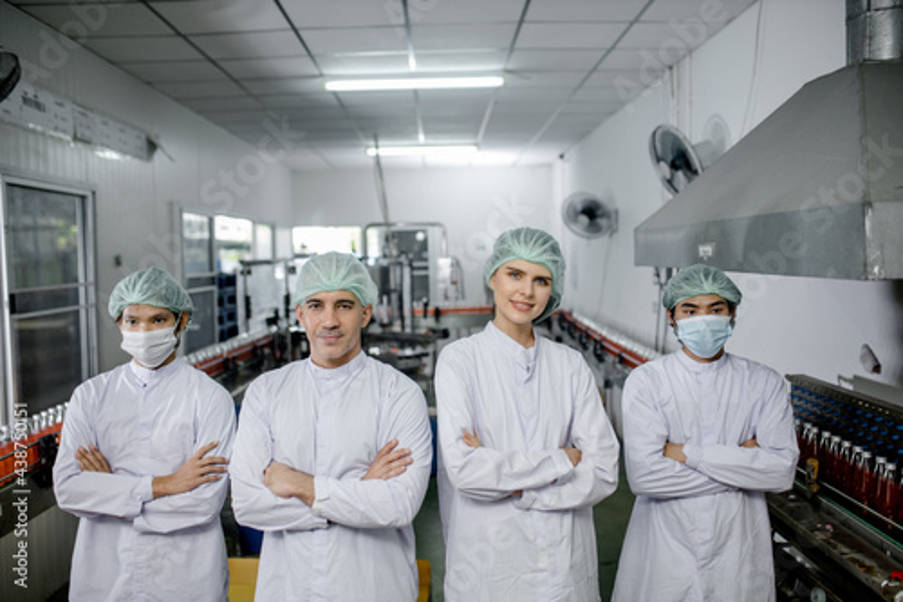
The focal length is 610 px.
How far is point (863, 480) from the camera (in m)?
1.695
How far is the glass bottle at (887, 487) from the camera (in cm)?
160.1
